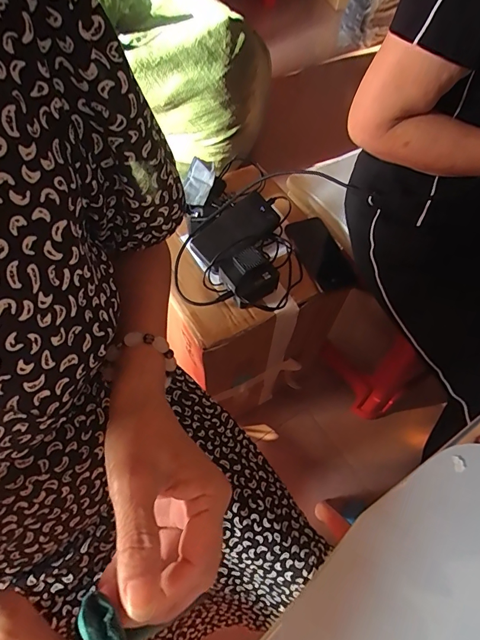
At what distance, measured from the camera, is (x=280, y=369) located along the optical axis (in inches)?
33.12

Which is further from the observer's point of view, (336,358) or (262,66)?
(262,66)

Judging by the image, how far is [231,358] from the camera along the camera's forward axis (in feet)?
2.295

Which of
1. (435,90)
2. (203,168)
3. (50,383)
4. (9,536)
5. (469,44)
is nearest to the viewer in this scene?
(50,383)

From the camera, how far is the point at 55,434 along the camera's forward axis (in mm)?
317

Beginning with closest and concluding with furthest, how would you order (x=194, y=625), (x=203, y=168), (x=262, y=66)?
1. (x=194, y=625)
2. (x=203, y=168)
3. (x=262, y=66)

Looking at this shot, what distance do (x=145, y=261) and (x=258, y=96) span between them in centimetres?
89.1

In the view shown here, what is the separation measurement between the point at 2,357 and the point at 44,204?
8.6 centimetres

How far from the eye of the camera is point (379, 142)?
1.636 ft

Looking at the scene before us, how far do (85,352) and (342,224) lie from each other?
61.2cm

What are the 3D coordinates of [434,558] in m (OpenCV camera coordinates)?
(0.128, 0.157, 0.261)

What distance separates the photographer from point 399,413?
0.983m

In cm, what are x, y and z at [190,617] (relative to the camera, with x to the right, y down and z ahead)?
(-6.6, 39.9, 53.1)

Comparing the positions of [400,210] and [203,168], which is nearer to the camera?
[400,210]

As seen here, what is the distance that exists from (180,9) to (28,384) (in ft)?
3.767

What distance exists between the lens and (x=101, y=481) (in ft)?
1.188

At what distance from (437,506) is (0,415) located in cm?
28.6

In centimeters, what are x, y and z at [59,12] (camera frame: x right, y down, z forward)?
(-8.7, -14.8, 19.1)

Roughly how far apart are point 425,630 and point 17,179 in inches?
13.77

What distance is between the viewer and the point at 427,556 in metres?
0.262

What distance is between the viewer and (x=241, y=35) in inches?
36.69

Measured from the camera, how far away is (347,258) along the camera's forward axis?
2.376 feet

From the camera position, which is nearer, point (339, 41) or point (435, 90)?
point (435, 90)
